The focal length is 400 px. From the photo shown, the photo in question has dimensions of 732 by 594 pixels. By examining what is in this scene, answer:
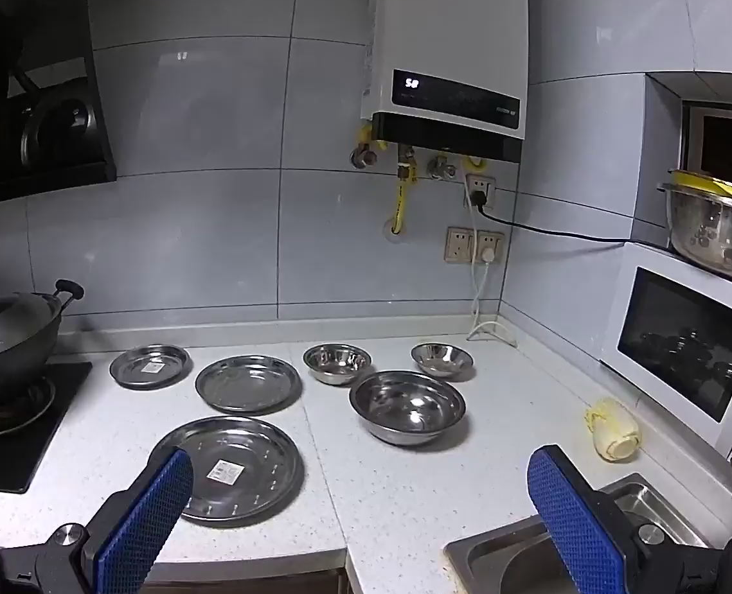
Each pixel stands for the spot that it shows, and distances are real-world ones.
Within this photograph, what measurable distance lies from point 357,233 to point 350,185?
0.351ft

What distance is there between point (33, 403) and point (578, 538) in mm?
780

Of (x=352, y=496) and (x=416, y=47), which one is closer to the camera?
(x=352, y=496)

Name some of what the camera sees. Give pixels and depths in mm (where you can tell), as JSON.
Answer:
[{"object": "sink", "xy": [567, 582]}, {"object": "small plate", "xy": [151, 365], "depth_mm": 703}, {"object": "large bowl", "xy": [407, 406], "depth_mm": 635}, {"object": "microwave", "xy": [702, 347]}, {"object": "large plate", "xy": [231, 470], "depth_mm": 468}, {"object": "yellow cup", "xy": [612, 426], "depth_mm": 535}]

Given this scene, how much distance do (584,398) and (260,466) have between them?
63.8 centimetres

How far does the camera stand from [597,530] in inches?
2.63

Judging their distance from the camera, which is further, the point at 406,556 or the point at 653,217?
the point at 653,217

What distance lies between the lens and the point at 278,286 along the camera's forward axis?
32.92 inches

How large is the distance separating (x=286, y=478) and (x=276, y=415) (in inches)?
6.12

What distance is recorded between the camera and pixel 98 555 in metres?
0.055

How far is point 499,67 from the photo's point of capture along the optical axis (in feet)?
2.231

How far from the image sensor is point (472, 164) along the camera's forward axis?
2.756ft

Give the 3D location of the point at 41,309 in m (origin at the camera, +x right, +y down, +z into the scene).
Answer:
(-0.555, 0.005, 0.513)

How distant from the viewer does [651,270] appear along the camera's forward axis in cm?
54.7

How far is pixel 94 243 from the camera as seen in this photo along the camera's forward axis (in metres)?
0.681

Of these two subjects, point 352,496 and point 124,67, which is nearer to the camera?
point 352,496

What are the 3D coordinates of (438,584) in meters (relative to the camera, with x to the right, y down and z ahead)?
(0.079, 0.297, 0.329)

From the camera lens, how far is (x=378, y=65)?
640mm
